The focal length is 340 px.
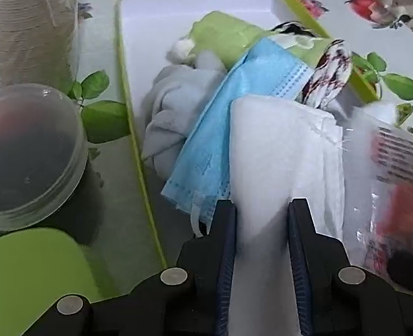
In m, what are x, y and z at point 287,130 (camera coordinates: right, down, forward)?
(0.032, -0.014, 0.130)

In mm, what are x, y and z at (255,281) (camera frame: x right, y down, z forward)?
(16, 40, 114)

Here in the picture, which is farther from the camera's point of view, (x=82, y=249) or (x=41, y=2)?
(x=41, y=2)

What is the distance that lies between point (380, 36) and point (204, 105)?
263mm

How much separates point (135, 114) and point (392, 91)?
21.2 cm

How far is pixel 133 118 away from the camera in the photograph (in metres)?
0.21

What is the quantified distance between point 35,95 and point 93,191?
0.06 meters

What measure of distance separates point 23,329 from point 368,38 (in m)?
0.36

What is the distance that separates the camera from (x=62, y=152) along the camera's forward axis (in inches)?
5.16

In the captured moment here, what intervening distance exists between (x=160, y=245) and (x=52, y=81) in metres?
0.12

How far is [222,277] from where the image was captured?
0.09 metres

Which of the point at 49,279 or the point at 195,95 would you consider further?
the point at 195,95

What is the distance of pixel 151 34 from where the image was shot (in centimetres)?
26.4

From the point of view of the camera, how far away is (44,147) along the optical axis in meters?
0.13

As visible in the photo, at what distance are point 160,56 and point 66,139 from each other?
138 millimetres

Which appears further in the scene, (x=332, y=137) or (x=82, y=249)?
(x=332, y=137)

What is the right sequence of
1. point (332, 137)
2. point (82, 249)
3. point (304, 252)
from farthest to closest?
point (332, 137), point (82, 249), point (304, 252)

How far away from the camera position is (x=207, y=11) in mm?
286

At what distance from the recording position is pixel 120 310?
2.99 inches

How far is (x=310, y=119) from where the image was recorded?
0.14 metres

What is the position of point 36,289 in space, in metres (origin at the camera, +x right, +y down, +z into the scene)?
(-0.056, 0.041, 0.098)

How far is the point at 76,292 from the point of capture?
0.10 m

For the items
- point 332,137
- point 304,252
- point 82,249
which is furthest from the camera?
point 332,137
